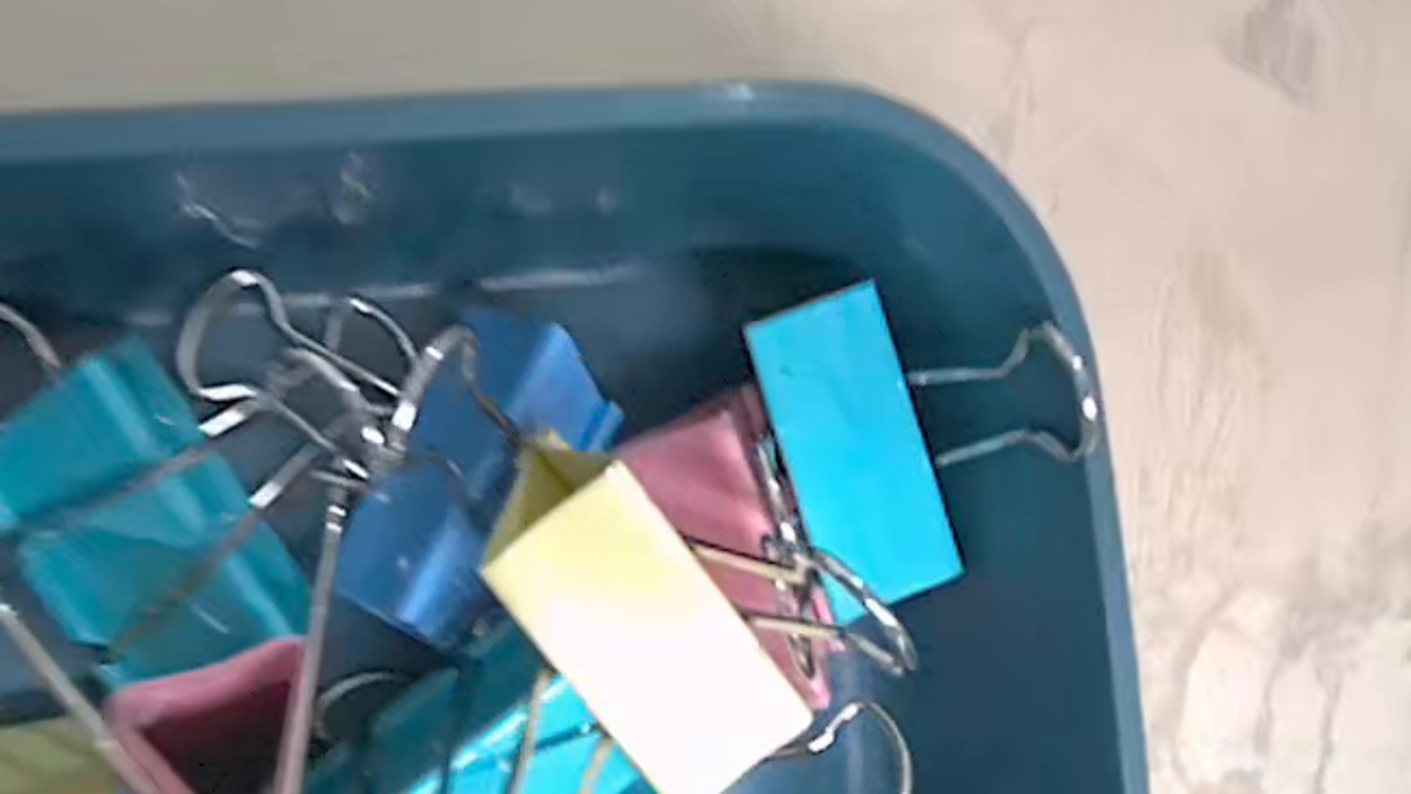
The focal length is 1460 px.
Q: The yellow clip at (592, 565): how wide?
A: About 2.5 centimeters.
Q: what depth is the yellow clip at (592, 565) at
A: About 20.8 centimeters from the camera.
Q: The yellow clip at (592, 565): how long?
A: 5.2 centimeters.
